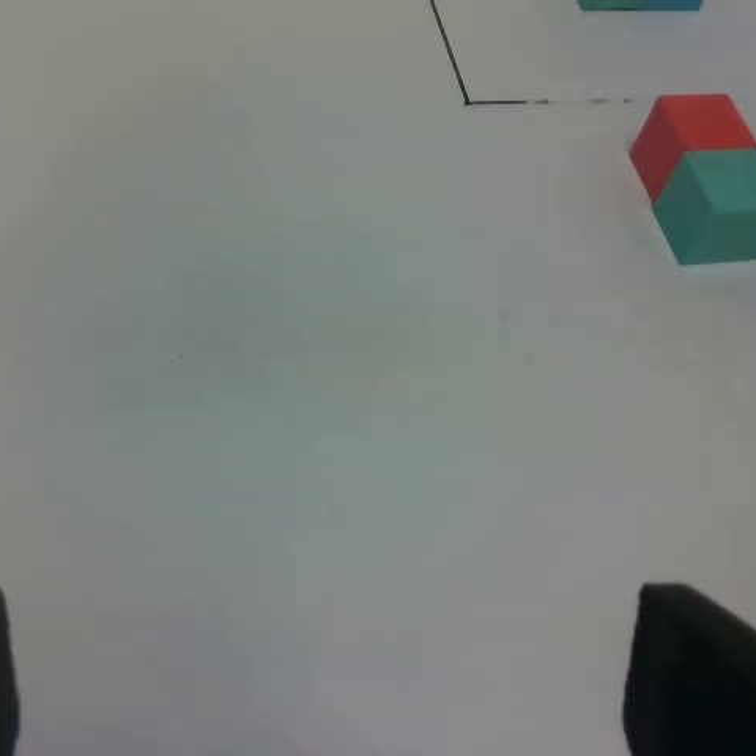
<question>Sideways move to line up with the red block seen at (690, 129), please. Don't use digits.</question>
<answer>Right by eight inches.</answer>
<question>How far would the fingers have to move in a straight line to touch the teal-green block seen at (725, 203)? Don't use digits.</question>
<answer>Sixteen inches.</answer>
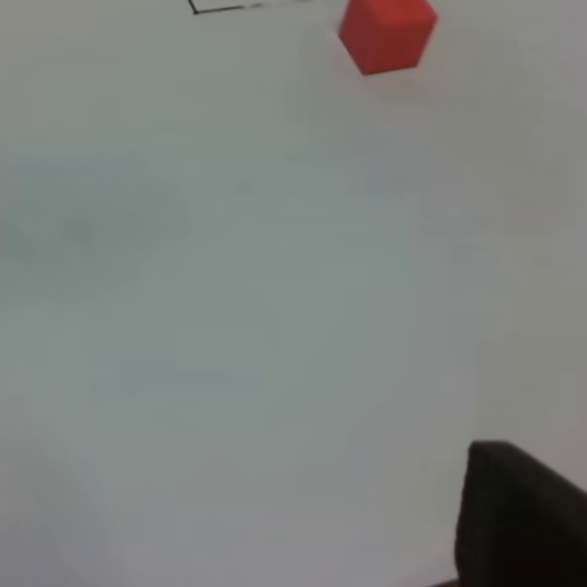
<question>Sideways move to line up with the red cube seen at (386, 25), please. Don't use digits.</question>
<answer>Right by five inches.</answer>
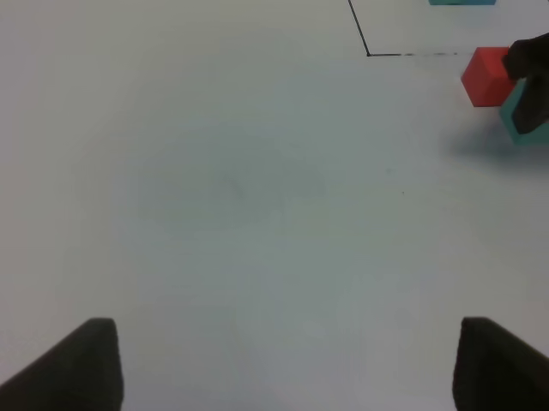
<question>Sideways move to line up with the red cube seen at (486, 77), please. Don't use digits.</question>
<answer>Right by seven inches.</answer>
